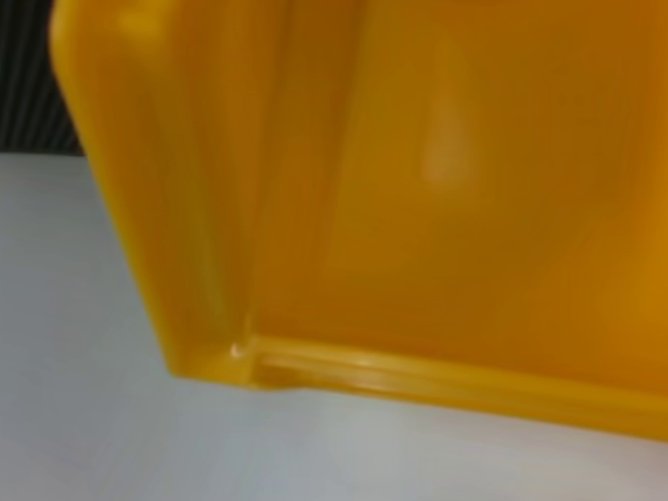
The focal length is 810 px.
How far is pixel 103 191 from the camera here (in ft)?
0.338

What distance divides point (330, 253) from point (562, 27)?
0.260ft

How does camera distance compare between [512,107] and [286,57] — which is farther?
[512,107]

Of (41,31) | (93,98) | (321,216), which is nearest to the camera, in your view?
(93,98)

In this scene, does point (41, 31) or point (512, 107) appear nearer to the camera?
point (41, 31)

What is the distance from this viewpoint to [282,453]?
0.194m

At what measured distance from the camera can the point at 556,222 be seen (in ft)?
0.629

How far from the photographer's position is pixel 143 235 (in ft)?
0.361

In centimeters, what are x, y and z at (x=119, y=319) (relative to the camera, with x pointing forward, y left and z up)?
(20.3, 5.3, -1.7)

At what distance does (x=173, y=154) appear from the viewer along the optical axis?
0.102 meters

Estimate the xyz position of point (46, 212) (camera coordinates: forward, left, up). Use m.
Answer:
(0.210, 0.073, 0.010)

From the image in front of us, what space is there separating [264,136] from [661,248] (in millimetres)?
105

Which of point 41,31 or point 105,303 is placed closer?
point 41,31

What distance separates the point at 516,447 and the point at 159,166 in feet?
0.396

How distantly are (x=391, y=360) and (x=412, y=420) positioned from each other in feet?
0.199

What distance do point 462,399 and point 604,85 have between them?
0.098 meters

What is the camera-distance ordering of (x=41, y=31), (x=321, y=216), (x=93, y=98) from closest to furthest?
(x=93, y=98) → (x=41, y=31) → (x=321, y=216)

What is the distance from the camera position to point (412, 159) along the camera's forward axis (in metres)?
0.197

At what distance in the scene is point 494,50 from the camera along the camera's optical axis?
0.654 feet

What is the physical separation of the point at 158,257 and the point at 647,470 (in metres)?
0.128

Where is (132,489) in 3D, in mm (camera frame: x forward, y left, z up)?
(197, 48, -57)

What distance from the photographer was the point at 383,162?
0.647 feet

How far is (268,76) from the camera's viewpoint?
13.0cm
